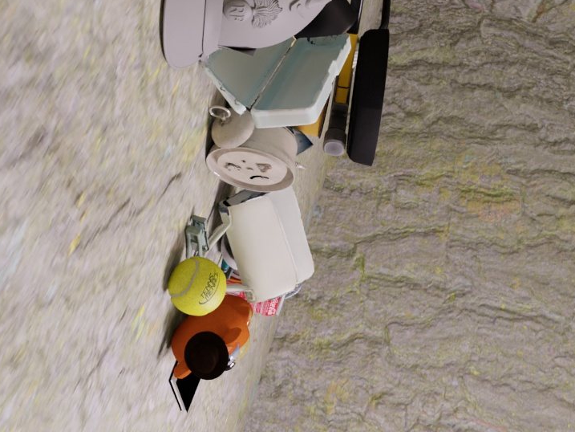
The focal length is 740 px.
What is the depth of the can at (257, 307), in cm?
121.5
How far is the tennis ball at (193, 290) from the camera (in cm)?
83.7
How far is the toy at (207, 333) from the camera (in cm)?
95.7
